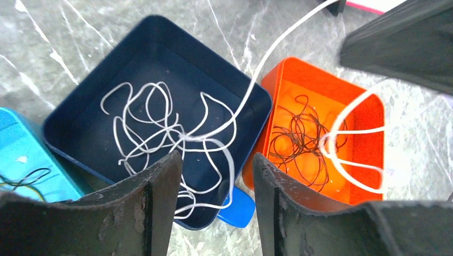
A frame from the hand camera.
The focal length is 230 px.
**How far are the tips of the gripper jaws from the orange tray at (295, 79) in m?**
Looks like 0.265 meters.

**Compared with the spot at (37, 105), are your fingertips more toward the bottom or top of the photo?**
The fingertips are closer to the bottom edge than the spot at (37, 105).

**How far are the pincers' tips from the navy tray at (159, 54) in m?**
roughly 0.219 meters

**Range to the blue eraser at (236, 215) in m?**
That's 0.276 meters.

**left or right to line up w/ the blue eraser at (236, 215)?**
Going by the photo, right.

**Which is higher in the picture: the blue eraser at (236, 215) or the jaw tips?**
In the picture, the jaw tips appear higher than the blue eraser at (236, 215).

